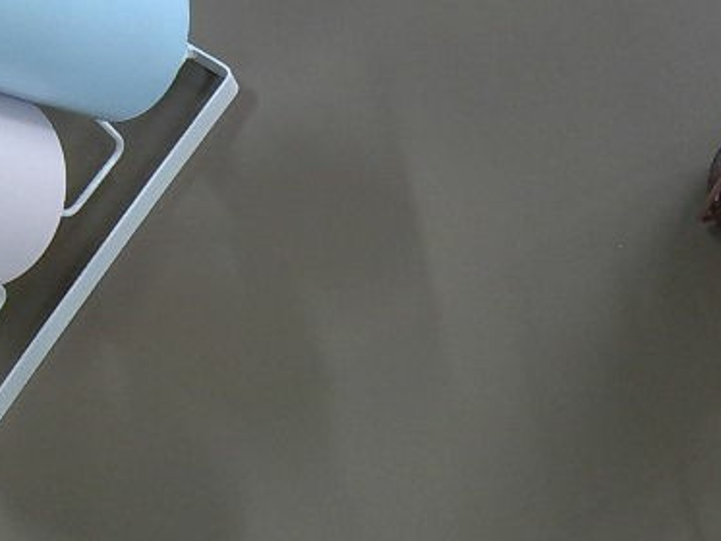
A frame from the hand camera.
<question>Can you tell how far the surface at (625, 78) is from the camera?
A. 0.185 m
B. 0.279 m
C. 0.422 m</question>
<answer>C</answer>
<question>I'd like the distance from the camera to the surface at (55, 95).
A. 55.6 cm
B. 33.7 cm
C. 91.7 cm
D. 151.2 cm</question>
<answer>B</answer>
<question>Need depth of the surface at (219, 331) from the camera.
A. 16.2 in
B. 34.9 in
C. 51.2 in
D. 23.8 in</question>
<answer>A</answer>
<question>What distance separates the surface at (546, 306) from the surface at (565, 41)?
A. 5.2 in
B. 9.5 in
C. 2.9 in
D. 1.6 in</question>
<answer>A</answer>
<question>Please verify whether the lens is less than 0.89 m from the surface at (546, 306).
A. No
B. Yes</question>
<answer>B</answer>
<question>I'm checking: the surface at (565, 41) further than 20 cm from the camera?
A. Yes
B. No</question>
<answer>A</answer>
